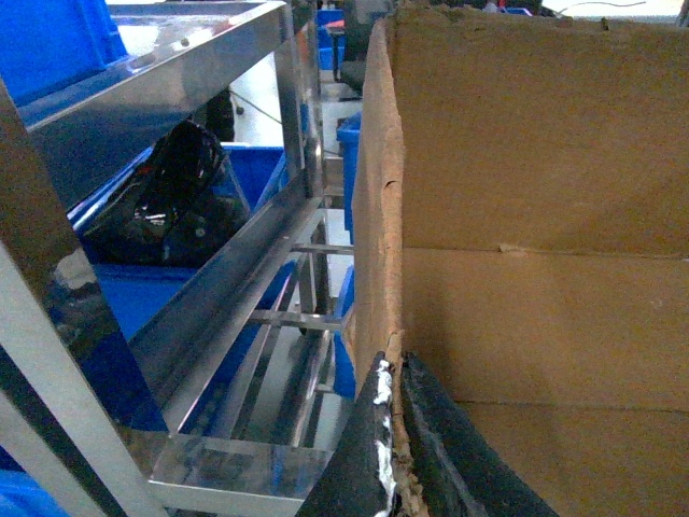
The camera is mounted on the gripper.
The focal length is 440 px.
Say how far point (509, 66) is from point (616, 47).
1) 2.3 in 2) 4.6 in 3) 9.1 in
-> 1)
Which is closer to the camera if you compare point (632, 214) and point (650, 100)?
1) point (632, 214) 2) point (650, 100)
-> 2)
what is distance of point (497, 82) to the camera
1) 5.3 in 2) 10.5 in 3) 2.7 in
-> 2)
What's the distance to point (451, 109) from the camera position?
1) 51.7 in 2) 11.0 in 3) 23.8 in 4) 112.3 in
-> 2)
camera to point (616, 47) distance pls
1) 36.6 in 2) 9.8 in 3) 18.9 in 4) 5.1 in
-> 2)
